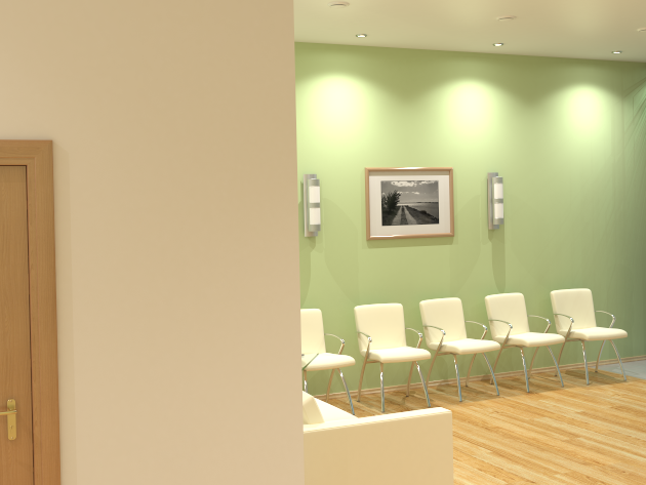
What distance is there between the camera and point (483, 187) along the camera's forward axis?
9316 millimetres

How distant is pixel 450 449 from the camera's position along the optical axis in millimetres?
4842

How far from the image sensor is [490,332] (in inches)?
370

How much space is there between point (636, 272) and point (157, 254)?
25.5 ft

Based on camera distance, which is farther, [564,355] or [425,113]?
[564,355]

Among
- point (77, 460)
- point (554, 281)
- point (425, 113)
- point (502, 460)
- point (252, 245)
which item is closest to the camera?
point (77, 460)

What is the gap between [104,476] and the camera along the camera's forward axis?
143 inches

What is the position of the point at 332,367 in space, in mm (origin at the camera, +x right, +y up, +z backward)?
(83, -1065, -7810)

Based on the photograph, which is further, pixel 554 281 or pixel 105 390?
pixel 554 281

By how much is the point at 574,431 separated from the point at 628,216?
12.1ft

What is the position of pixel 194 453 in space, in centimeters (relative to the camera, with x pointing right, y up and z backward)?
(-53, -87, -379)

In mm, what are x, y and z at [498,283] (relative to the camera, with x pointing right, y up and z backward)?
(1817, -421, -9426)

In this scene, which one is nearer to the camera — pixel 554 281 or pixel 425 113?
pixel 425 113

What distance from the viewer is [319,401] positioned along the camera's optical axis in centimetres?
619

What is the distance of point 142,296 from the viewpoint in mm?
3676

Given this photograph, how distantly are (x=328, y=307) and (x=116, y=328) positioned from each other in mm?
5051

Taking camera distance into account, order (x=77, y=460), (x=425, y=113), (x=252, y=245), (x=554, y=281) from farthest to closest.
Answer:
(x=554, y=281) → (x=425, y=113) → (x=252, y=245) → (x=77, y=460)

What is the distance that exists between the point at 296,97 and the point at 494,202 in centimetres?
235

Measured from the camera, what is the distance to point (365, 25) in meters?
7.65

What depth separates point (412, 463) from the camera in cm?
474

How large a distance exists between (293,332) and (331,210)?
467 centimetres

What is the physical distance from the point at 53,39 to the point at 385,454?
259 centimetres

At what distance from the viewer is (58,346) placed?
3.54m
